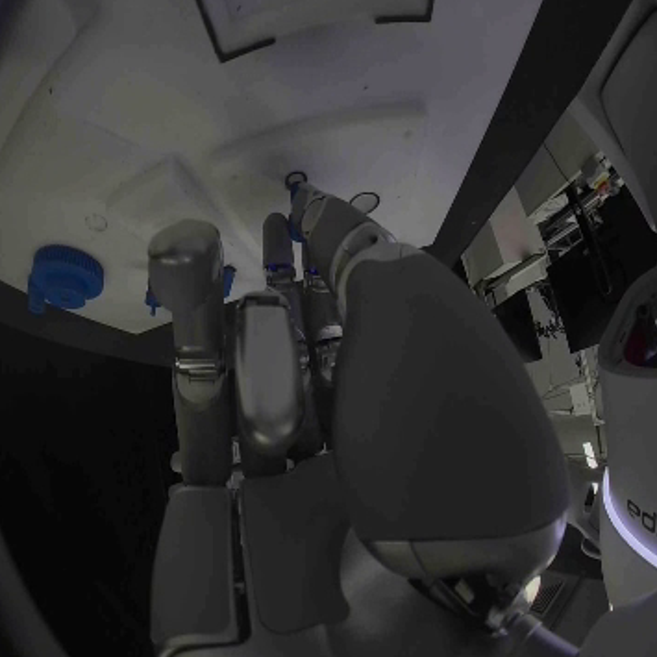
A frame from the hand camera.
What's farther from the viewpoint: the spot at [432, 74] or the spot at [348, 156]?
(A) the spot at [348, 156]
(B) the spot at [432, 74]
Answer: (A) the spot at [348, 156]
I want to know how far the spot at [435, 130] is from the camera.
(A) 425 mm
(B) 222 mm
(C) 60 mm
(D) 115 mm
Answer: (D) 115 mm
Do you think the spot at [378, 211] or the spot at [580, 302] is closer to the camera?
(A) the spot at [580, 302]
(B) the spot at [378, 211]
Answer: (B) the spot at [378, 211]
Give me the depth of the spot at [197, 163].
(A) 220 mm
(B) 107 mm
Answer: (B) 107 mm
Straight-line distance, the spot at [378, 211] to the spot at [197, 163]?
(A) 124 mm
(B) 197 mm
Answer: (A) 124 mm
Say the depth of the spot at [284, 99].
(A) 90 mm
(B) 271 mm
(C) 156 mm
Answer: (A) 90 mm
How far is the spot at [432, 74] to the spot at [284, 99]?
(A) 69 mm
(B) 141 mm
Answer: (A) 69 mm
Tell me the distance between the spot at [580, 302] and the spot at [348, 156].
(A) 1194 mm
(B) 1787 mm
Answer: (A) 1194 mm
